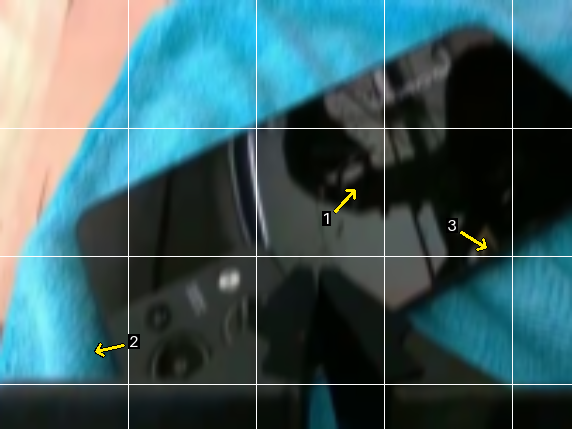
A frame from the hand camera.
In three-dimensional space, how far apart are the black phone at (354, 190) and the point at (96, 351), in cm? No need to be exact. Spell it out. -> Eight centimetres
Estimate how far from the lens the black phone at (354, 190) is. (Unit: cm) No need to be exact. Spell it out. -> Thirteen centimetres
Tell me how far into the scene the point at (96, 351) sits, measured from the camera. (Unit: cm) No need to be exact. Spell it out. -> Twelve centimetres
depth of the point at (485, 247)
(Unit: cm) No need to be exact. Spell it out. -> Twelve centimetres
